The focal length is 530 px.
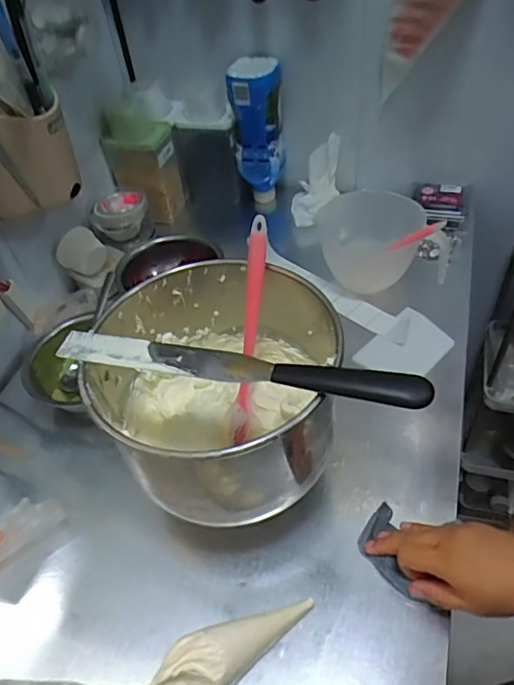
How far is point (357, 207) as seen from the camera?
0.815m

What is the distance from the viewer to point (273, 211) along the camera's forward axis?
41.93 inches

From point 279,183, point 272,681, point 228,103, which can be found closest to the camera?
point 272,681

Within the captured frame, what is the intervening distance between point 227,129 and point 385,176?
36.0 centimetres

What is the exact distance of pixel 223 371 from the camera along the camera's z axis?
43.9 centimetres

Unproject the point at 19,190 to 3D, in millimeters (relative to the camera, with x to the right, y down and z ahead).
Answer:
(-289, -186, 650)

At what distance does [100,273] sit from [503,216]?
790mm

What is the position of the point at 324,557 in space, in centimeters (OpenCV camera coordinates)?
(6.9, 22.1, 54.7)

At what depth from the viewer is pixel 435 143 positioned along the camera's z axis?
3.047 ft

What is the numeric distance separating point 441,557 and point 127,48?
3.207ft

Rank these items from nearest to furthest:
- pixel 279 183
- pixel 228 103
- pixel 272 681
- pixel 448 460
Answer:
pixel 272 681
pixel 228 103
pixel 279 183
pixel 448 460

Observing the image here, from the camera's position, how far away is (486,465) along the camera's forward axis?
1146mm

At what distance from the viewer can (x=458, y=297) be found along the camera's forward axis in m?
0.908

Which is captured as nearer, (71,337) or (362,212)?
(71,337)

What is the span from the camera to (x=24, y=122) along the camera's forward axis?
0.606 metres

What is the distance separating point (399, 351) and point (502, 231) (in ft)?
1.831

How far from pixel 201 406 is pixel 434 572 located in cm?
27.0

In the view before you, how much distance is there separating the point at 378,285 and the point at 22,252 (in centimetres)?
51.7

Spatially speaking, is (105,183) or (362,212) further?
(105,183)

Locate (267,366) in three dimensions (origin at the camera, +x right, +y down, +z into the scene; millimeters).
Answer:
(8, 20, 434)

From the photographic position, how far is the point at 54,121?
626 mm

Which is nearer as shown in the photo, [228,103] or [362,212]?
[362,212]

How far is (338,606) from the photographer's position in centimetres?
51.1
